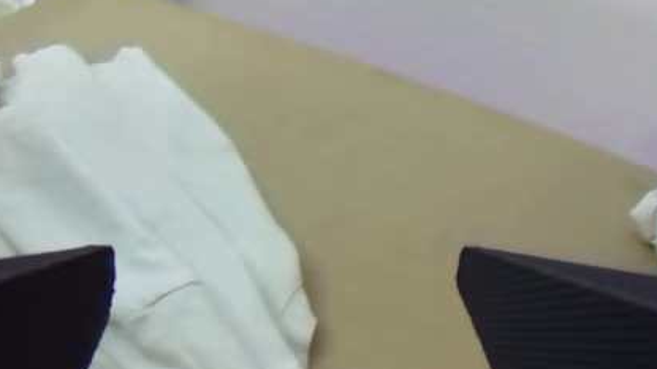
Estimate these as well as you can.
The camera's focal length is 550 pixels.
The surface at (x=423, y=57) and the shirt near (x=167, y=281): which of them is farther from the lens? the surface at (x=423, y=57)
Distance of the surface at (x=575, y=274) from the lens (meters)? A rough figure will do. about 0.07 m
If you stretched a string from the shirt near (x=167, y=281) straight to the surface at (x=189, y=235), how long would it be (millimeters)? about 69 mm
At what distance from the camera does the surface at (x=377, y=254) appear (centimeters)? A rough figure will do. about 40 cm
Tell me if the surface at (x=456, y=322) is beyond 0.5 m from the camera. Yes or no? no
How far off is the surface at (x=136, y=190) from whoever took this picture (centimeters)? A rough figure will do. about 43 cm
